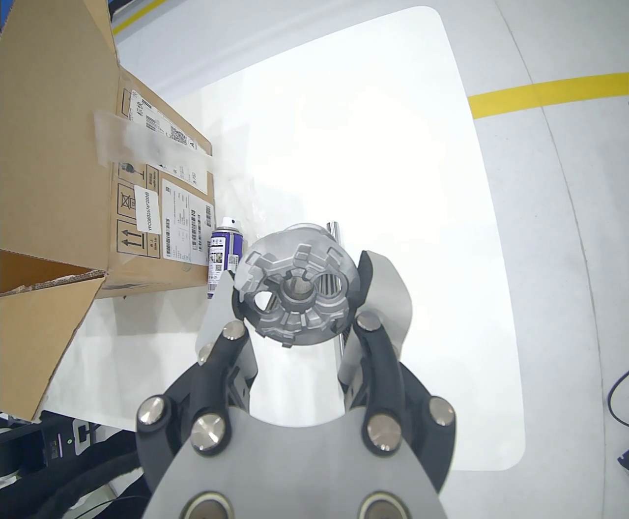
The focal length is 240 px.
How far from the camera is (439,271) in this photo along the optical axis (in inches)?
10.67

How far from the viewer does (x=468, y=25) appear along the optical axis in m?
0.854

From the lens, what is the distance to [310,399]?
0.998 ft

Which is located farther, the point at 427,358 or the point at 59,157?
the point at 427,358

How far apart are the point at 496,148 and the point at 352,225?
842 mm

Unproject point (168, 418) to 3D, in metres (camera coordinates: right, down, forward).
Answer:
(-0.039, 0.043, 0.065)

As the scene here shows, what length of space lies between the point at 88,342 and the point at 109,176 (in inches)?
15.83

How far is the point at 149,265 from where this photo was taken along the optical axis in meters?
0.251

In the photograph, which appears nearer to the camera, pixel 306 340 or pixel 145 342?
pixel 306 340

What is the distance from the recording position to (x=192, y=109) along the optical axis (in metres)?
0.405

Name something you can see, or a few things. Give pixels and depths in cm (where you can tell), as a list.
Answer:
- thin steel rod (335, 228)
- round metal hub (290, 275): 10.4 cm
- small spray can (223, 256): 31.6 cm
- box (162, 196): 27.6 cm
- table (368, 123): 30.9 cm

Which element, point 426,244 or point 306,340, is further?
point 426,244

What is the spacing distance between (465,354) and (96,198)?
398 millimetres

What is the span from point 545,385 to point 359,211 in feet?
2.813

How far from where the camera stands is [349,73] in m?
0.322

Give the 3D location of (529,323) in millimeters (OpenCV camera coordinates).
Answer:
(687, 184, 694)

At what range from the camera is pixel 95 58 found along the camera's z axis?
20.1cm

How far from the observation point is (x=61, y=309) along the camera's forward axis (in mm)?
210
